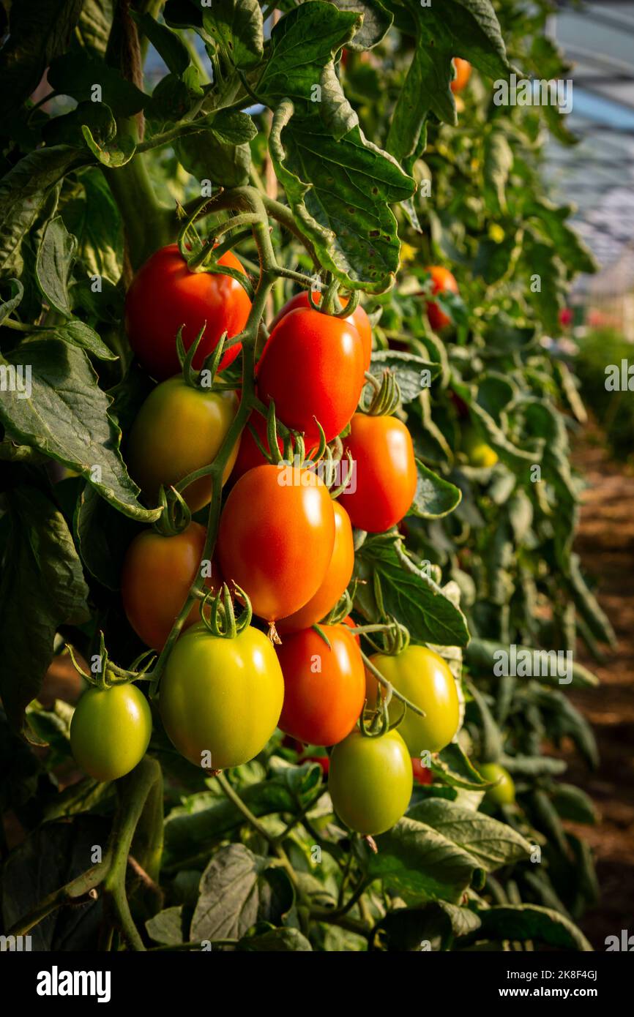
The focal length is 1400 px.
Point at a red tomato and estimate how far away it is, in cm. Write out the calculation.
Location: (277, 538)
Edge pixels: (273, 620), (283, 467)
Apparent span = sqrt((283 - 273)^2 + (620 - 467)^2) = 153 px
Physical span ≈ 6.6 cm
Depth = focal length * physical span / apparent span = 1400 * 6.6 / 153 = 60.4 cm
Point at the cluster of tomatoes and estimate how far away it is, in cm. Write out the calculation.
Location: (266, 554)
Edge pixels: (226, 253), (352, 827)
Apparent span = sqrt((352 - 226)^2 + (827 - 253)^2) = 588 px
Physical span ≈ 25.8 cm
Depth = focal length * physical span / apparent span = 1400 * 25.8 / 588 = 61.4 cm
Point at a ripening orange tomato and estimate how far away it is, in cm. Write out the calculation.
Location: (330, 579)
Edge pixels: (297, 631), (347, 513)
Apparent span = sqrt((347 - 297)^2 + (631 - 513)^2) = 128 px
Physical span ≈ 5.9 cm
Depth = focal length * physical span / apparent span = 1400 * 5.9 / 128 = 64.5 cm
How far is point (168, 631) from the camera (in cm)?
61.3
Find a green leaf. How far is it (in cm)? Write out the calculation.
Location: (340, 197)
Edge pixels: (299, 8), (389, 287)
Apparent span = sqrt((389 - 299)^2 + (287 - 8)^2) = 293 px
Physical span ≈ 12.1 cm
Depth = focal length * physical span / apparent span = 1400 * 12.1 / 293 = 57.8 cm
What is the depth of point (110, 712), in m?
0.592
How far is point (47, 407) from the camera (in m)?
0.582
